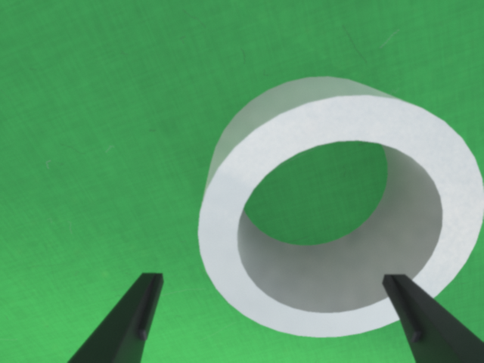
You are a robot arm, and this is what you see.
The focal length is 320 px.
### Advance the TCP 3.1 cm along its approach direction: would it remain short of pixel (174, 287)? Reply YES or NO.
YES

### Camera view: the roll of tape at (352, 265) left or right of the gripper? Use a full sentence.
Compared with the jaws, the roll of tape at (352, 265) is off to the right.

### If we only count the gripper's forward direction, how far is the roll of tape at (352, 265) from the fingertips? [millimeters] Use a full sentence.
Ignoring sideways offset, the roll of tape at (352, 265) is ahead of the fingertips along the gripper's pointing direction by 39 mm.

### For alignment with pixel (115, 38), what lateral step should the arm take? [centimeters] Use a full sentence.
The arm's lateral step to align the jaws with pixel (115, 38) is 6.4 cm to the left.

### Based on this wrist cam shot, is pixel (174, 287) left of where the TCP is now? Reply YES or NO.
YES

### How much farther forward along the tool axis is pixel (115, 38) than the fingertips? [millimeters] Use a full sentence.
Along the gripper's pointing direction, pixel (115, 38) lies ahead of the fingertips by 67 mm.

